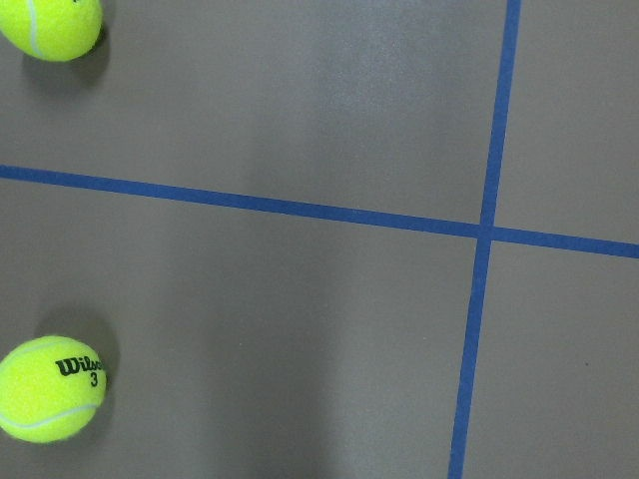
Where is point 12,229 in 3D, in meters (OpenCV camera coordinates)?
(-0.238, -0.007, 0.356)

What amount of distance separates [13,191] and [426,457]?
0.373 meters

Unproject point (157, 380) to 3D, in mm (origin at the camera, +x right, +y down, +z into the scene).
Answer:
(-122, 108, 347)

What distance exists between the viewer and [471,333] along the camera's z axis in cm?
33.7

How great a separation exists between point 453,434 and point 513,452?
45mm

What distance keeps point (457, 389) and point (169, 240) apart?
0.792 ft

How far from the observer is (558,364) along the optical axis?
0.333 m

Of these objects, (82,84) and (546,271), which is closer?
(546,271)

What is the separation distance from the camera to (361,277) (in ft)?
1.123

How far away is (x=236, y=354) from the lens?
34.5cm

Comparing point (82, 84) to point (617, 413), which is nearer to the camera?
point (617, 413)

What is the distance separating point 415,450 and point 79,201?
1.034ft

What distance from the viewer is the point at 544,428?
1.090 ft

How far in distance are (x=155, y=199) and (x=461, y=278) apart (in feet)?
0.781

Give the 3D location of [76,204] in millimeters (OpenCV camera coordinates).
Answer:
(-187, -26, 354)

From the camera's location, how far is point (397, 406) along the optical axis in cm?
33.8

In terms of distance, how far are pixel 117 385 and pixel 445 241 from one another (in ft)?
0.884

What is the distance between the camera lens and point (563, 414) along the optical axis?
33.2 cm

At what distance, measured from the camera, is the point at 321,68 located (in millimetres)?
349

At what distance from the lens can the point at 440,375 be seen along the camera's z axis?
1.107ft
